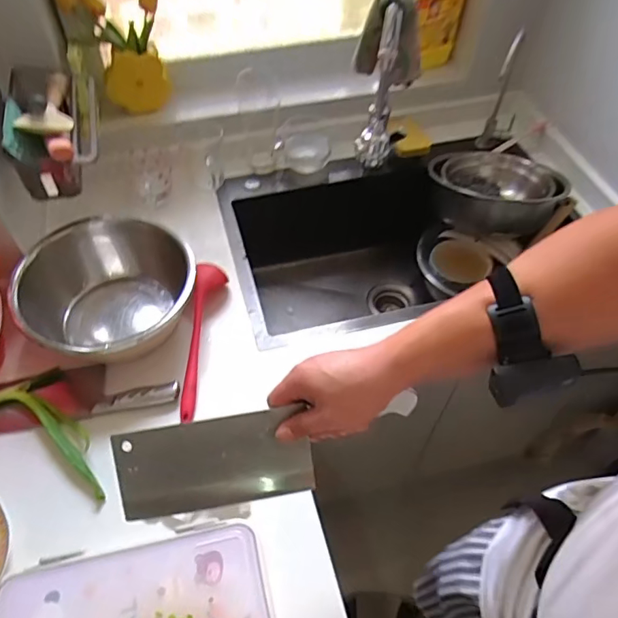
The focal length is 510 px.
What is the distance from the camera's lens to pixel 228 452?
20.28 inches

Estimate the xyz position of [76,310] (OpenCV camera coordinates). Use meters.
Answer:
(-0.392, 0.003, 0.844)

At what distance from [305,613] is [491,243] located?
767mm

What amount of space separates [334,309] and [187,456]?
0.723 m

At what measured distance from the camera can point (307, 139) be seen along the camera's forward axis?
1.119 m

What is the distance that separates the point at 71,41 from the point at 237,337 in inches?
25.18

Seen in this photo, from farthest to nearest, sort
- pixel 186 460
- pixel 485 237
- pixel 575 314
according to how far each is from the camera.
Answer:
pixel 485 237 > pixel 186 460 > pixel 575 314

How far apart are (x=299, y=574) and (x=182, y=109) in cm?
97.1

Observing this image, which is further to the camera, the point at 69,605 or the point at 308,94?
the point at 308,94

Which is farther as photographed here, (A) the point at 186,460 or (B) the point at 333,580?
(B) the point at 333,580

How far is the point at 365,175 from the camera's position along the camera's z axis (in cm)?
117.4

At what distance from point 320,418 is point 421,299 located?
0.808 metres

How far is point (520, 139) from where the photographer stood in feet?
3.960

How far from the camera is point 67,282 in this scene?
794mm

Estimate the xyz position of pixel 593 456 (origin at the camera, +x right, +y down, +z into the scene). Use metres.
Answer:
(0.808, 0.422, 1.475)

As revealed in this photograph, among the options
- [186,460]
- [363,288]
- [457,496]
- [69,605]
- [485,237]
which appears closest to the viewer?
[186,460]

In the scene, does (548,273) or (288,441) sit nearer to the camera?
(548,273)

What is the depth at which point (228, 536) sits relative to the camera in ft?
2.023

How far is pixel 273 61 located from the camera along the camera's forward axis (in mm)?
1149

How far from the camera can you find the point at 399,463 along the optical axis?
4.887 ft

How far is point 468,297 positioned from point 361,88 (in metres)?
0.992

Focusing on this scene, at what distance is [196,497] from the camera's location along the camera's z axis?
0.517 m

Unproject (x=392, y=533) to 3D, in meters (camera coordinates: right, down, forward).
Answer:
(0.253, 0.685, 1.533)
